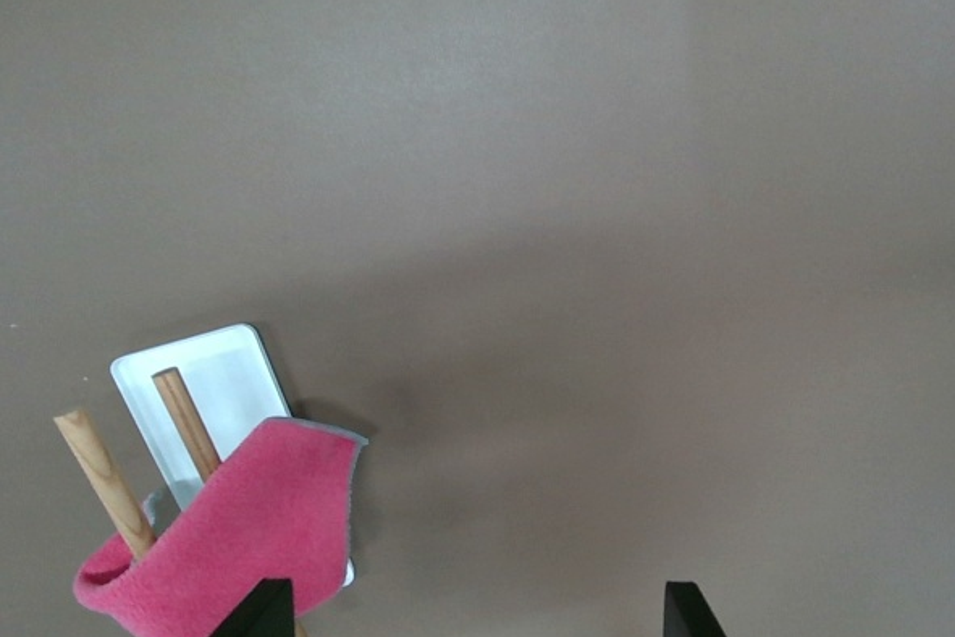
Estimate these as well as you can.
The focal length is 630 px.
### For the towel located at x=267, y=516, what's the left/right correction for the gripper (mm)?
left by 155mm

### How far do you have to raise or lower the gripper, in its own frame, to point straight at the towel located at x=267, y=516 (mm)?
down by 64mm

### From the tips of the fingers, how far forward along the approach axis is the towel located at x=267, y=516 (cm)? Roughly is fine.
23cm

